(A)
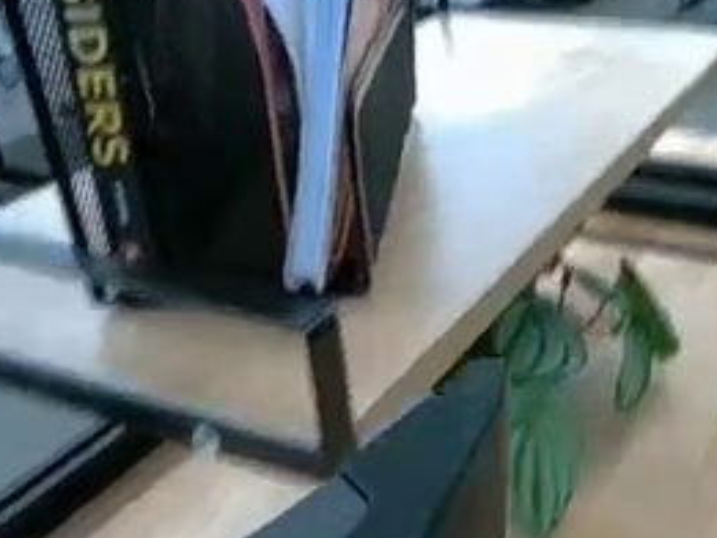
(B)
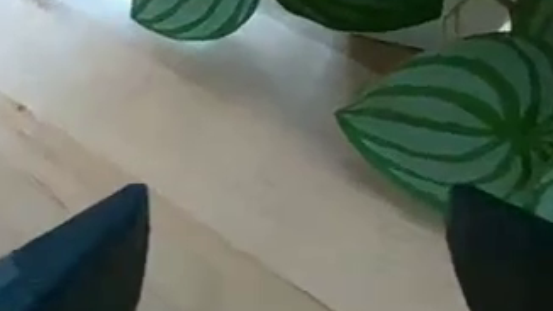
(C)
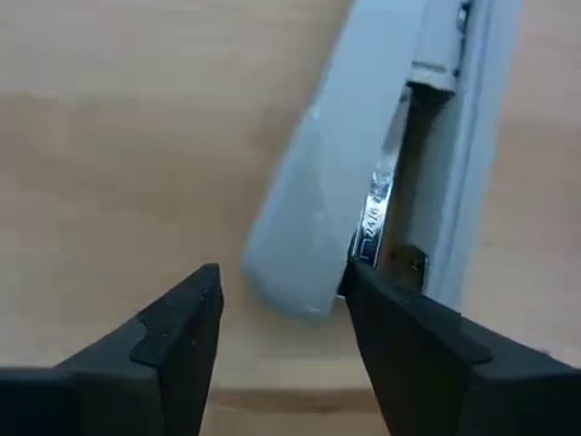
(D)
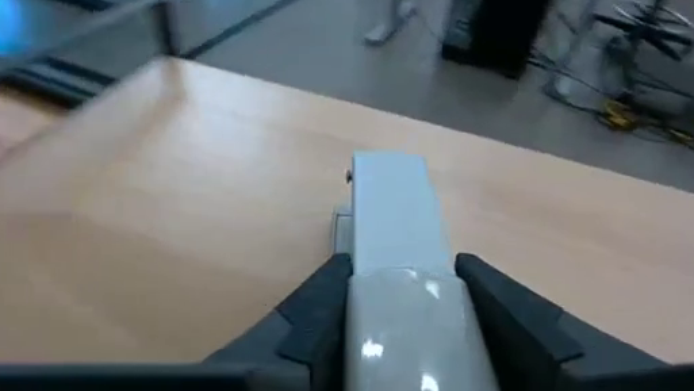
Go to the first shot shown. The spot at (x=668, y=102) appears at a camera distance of 383 mm.
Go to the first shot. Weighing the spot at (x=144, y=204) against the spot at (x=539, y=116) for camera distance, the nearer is the spot at (x=144, y=204).
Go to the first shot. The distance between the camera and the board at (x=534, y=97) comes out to 411 mm.
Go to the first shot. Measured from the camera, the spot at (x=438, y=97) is 425 mm away.
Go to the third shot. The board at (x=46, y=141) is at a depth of 252 mm.
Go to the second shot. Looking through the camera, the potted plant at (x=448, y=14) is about 150 mm away.
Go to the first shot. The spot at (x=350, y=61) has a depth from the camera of 231 mm.
